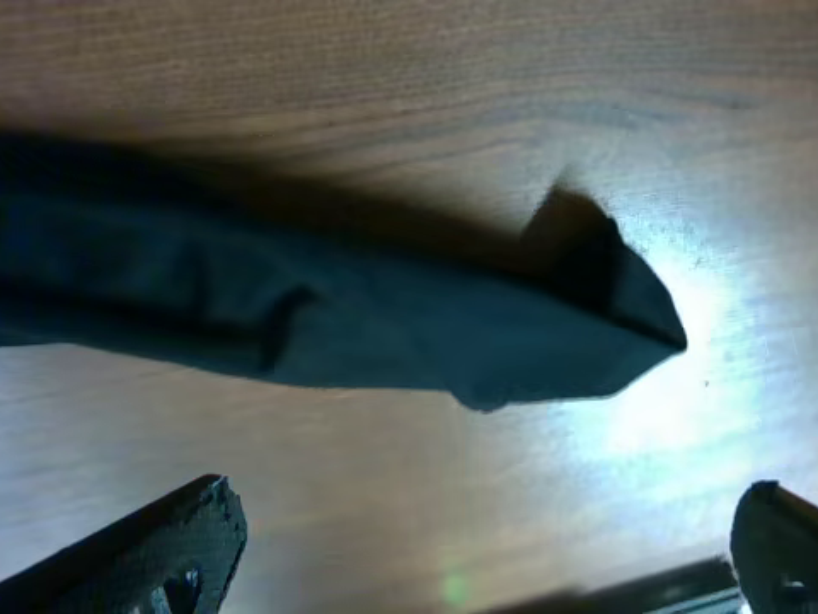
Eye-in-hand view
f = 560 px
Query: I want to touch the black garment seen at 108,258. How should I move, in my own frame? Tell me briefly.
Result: It needs 14.6 cm to the left, 0.0 cm up and 12.6 cm forward.
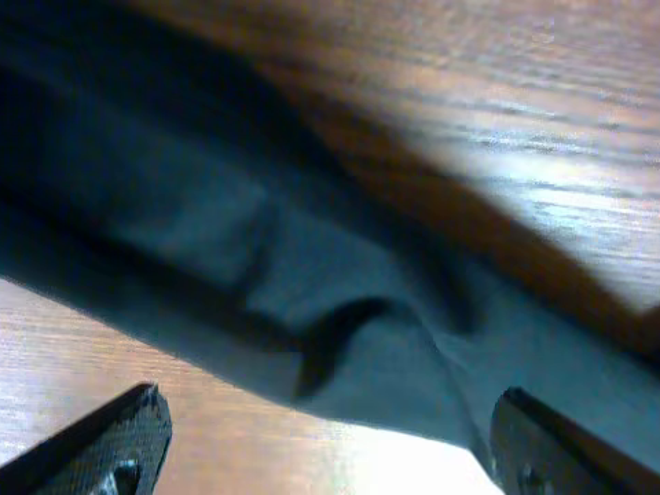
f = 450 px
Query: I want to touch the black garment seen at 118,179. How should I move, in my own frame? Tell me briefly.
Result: It needs 5.8 cm to the left, 3.7 cm up and 4.6 cm forward.
